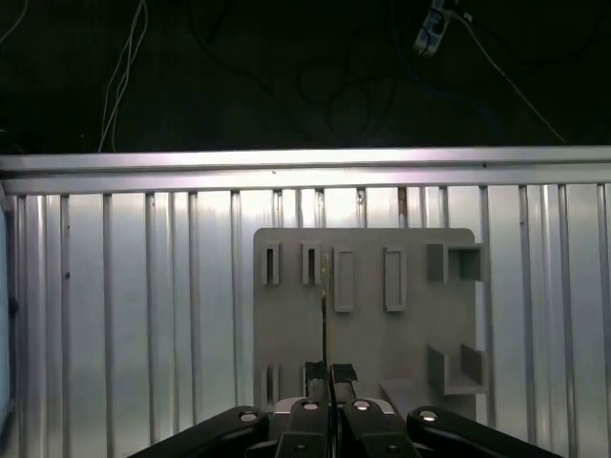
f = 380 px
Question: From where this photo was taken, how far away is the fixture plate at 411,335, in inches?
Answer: 13.8

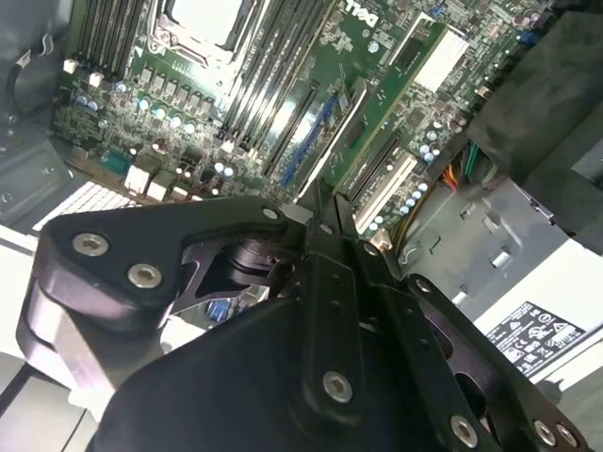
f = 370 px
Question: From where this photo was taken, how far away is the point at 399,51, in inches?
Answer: 11.0

